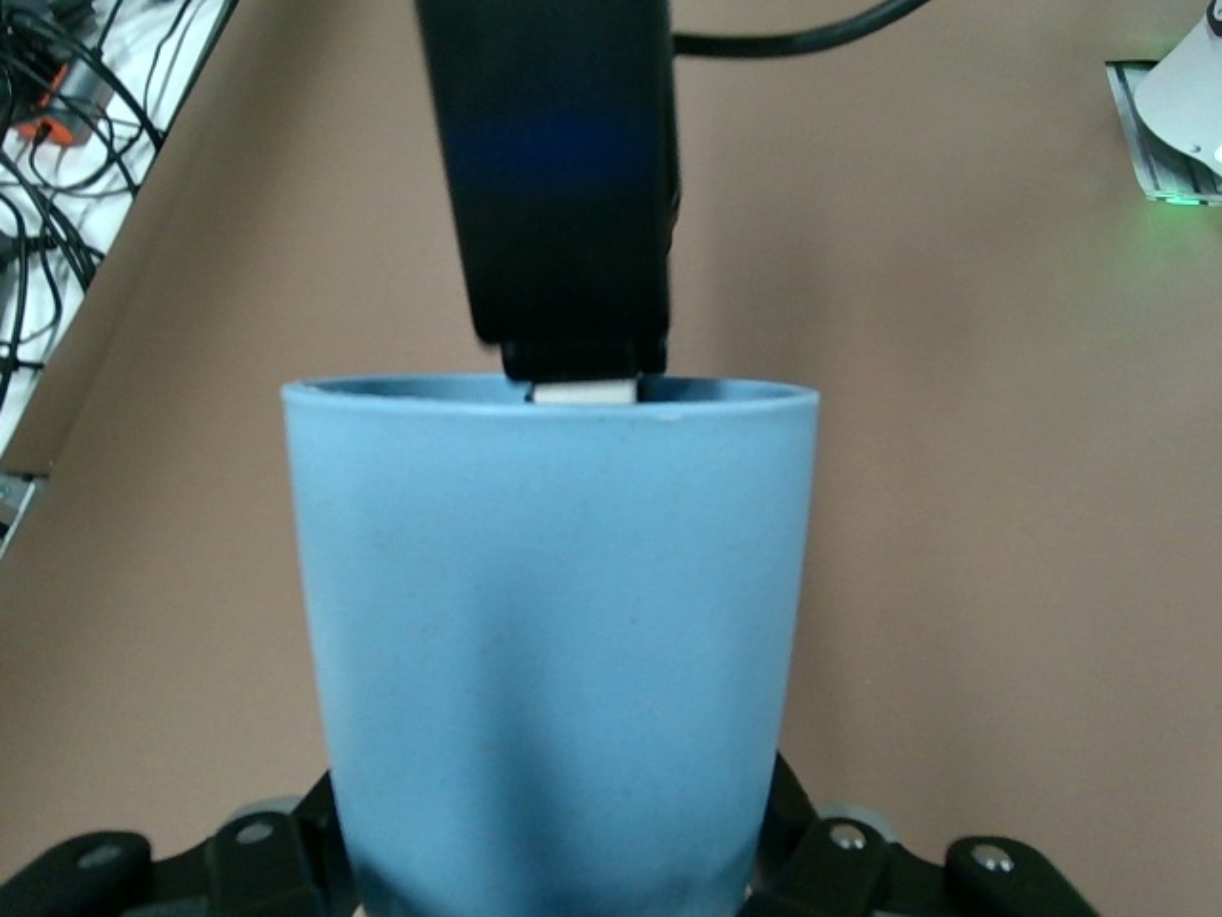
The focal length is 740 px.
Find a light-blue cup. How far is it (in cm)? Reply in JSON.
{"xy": [554, 591], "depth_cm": 8.1}
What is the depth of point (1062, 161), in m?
0.705
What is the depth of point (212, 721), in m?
0.474
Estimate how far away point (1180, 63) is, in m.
0.669
